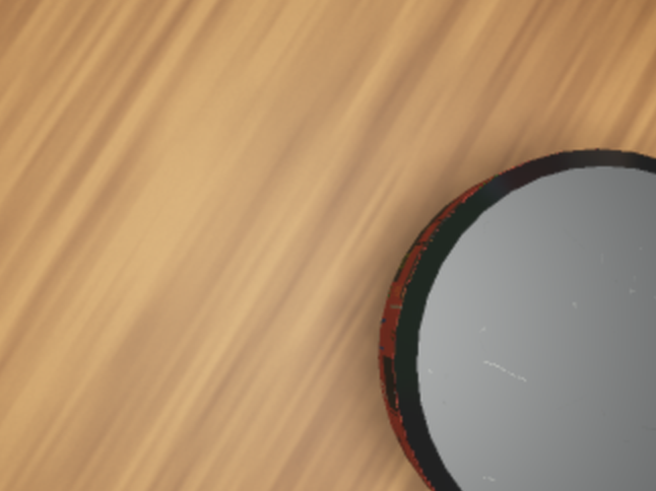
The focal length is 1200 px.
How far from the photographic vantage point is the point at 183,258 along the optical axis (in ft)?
0.866

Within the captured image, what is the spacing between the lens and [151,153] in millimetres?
264

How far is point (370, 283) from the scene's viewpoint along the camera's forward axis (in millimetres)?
267

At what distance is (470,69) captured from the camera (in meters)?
0.270

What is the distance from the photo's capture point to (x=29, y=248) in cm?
26.2

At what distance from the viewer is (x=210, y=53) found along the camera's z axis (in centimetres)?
26.6
